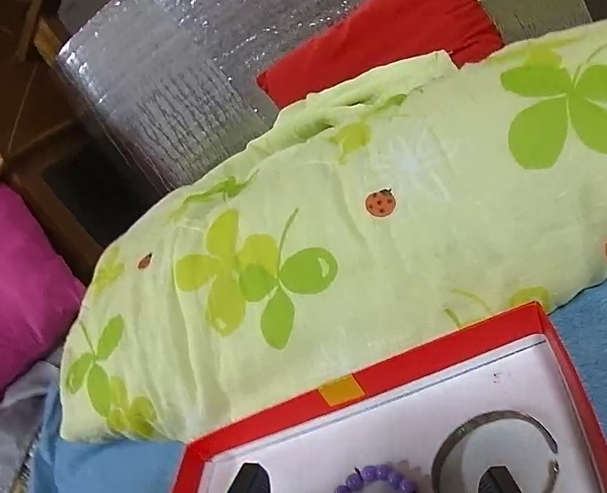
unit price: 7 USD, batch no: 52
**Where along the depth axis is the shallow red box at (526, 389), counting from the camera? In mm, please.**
About 190 millimeters

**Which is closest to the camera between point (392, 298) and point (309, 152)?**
Point (392, 298)

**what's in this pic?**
An open red-and-white box with a beaded bracelet and a metal bangle in it, in front of a light green leaf-print pillow or cushion.

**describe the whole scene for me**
A red-edged open box with a white inside sits at the bottom of the frame, holding a purple beaded bracelet and a metal open bangle. Behind it is a pale green pillow or cushion printed with leaves and ladybugs, on blue fabric. A red cushion, a shiny silver sheet and a magenta cushion are around the edges.

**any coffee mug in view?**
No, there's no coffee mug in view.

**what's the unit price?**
The unit price is 7 USD.

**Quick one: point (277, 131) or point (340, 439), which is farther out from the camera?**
Point (277, 131)

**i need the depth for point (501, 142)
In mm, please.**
About 229 millimeters

